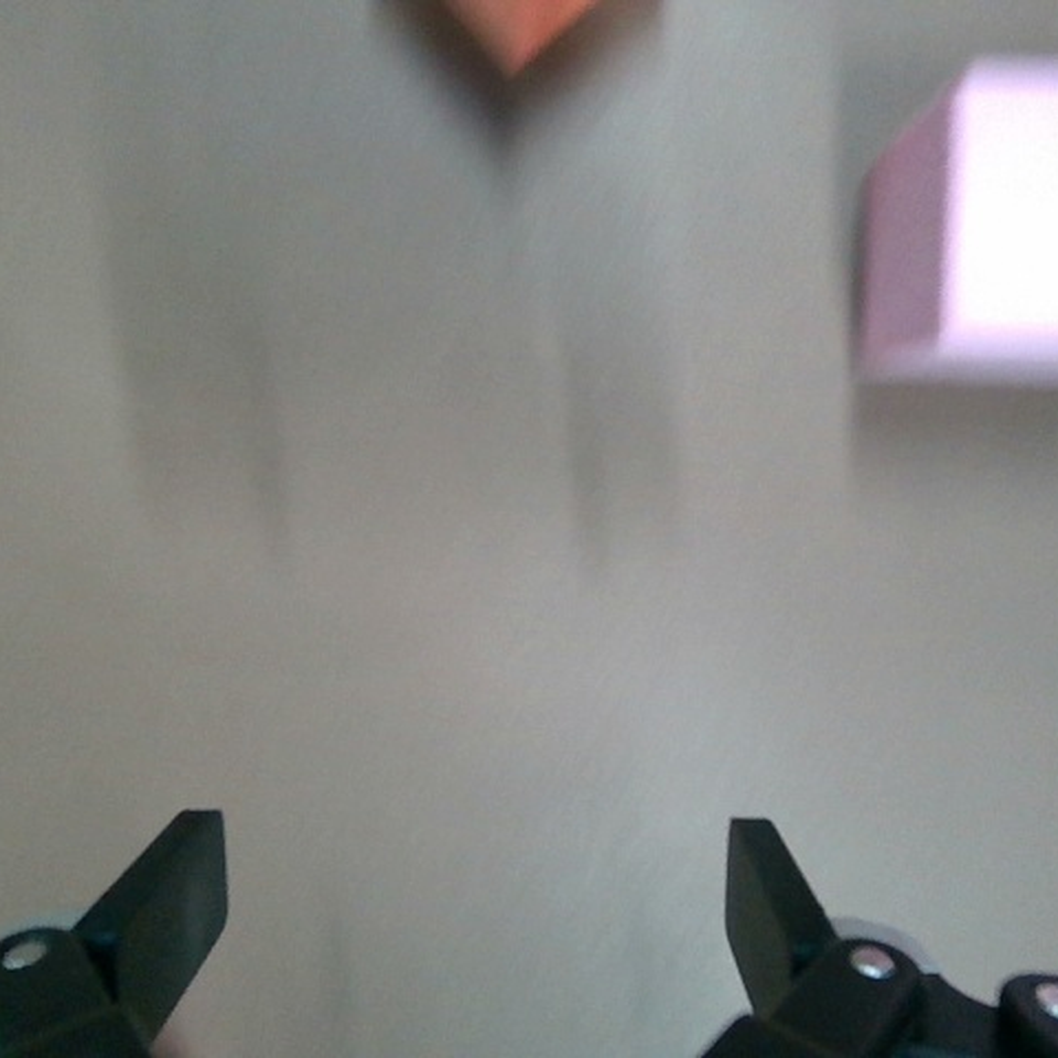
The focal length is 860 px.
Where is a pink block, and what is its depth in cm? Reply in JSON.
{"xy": [1050, 208], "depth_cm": 19.1}
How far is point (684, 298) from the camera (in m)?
0.254
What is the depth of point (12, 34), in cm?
25.2
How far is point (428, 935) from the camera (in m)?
0.274
